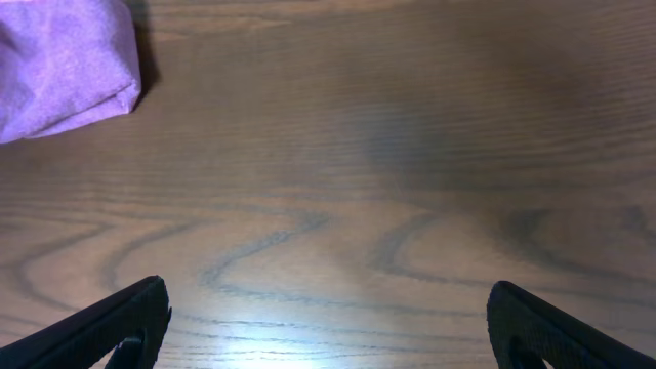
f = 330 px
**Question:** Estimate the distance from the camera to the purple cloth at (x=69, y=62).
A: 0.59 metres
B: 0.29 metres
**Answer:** B

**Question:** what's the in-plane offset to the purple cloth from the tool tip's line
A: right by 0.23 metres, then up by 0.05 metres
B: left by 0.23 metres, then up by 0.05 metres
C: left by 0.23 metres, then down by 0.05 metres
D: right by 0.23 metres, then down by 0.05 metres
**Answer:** B

